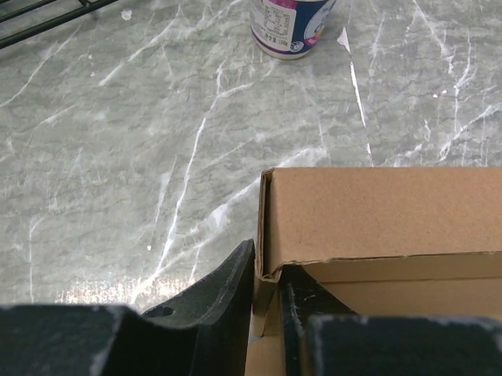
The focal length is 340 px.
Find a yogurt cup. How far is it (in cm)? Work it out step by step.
Pixel: (286, 25)
Edge pixels: (251, 28), (323, 28)
Size in pixels = 323 - 251 = 72 px
Actual size ≈ 5.3 cm
Depth = focal length * actual size / size in pixels = 340 * 5.3 / 72 = 25.0 cm
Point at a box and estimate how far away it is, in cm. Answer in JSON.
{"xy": [401, 242], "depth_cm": 11.8}
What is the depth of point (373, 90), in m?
0.277
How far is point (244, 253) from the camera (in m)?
0.127
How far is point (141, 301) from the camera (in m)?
0.200
